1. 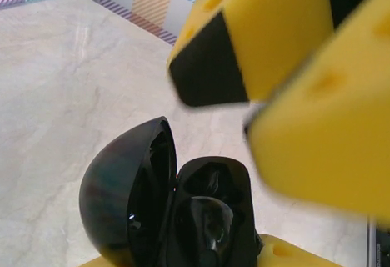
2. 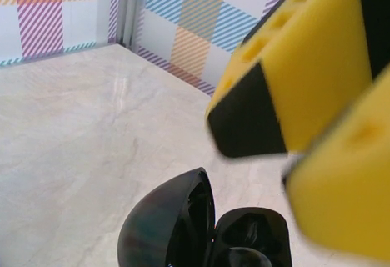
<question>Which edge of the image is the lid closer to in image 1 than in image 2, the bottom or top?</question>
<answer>top</answer>
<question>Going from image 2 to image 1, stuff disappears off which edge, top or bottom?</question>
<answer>top</answer>
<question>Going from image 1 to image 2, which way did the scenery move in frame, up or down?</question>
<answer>down</answer>
